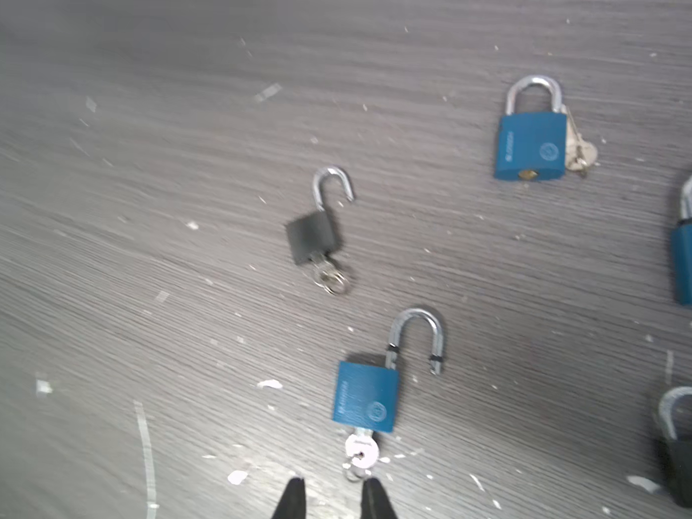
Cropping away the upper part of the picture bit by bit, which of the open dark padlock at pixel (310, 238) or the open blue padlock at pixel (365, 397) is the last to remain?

the open blue padlock

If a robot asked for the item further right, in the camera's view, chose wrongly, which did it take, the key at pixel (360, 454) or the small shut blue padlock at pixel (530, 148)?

the key

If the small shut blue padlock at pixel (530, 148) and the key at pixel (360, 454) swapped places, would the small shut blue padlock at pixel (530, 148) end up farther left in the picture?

yes

